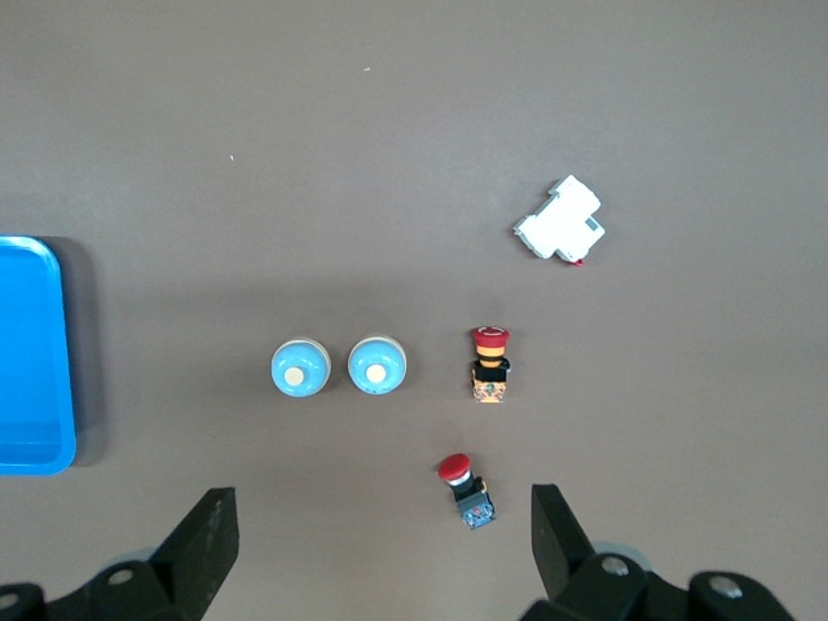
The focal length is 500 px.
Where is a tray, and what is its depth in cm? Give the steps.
Location: (35, 391)
Opposite edges: (38, 241), (38, 474)
Size in the image = 474 - 241 = 233 px
Actual size ≈ 25.5 cm
Depth = focal length · actual size / size in the image = 500 · 25.5 / 233 = 54.7 cm
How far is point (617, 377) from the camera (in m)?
0.557
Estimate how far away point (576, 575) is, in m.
0.106
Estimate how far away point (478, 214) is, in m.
0.529
